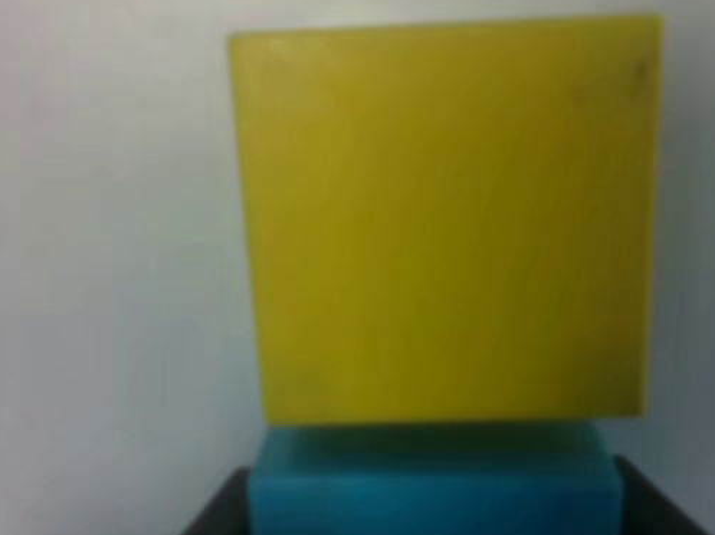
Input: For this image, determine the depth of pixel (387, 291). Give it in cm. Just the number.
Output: 9.0
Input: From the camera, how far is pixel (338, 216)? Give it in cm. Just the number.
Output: 8.8
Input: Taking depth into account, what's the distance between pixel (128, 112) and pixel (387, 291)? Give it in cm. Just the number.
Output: 5.4
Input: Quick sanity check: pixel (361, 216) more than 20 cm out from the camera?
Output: no
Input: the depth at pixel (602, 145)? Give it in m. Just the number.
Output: 0.085
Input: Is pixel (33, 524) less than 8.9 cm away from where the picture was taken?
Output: no
